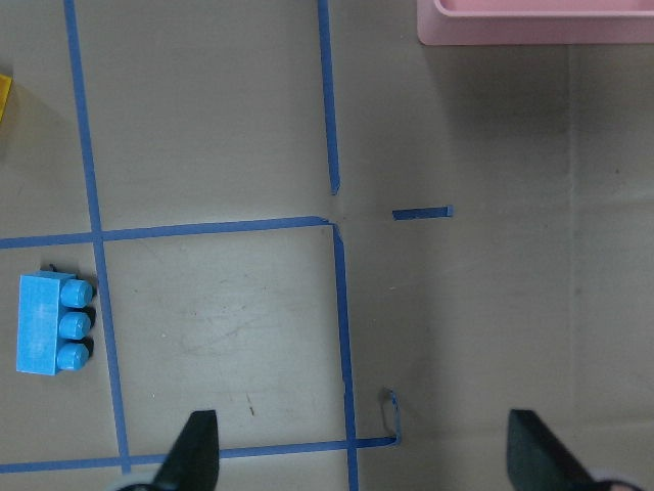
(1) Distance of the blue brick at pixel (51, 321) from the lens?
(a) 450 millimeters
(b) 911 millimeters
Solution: (a)
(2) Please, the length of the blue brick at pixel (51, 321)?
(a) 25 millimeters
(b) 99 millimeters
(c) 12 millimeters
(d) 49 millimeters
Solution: (b)
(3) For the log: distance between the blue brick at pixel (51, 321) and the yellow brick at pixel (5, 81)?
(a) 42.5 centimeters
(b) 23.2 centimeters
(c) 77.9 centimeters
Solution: (b)
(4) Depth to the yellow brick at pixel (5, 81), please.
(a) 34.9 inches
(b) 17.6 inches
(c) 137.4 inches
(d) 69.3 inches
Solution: (b)
